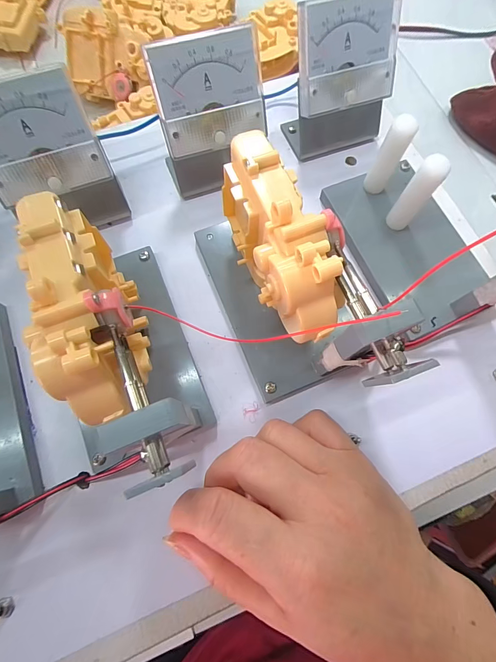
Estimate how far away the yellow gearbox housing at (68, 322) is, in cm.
15.9
